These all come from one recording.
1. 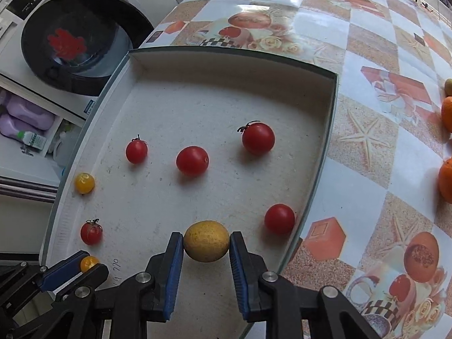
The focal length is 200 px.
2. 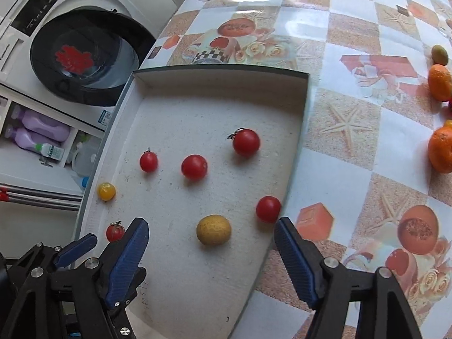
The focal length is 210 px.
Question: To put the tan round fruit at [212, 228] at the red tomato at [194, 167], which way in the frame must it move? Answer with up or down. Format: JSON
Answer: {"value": "up"}

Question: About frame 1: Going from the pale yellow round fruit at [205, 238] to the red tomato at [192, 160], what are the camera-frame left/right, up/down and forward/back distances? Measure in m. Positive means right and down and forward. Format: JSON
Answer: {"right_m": -0.009, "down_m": -0.047, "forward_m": 0.032}

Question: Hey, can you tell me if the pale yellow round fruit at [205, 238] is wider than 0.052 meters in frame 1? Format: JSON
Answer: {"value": false}

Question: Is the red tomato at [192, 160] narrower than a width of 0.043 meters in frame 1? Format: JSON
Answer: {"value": true}

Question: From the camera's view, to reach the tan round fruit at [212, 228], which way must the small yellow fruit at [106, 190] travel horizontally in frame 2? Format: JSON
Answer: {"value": "right"}

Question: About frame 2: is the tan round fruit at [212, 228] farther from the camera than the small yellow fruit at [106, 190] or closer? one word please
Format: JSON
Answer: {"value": "closer"}

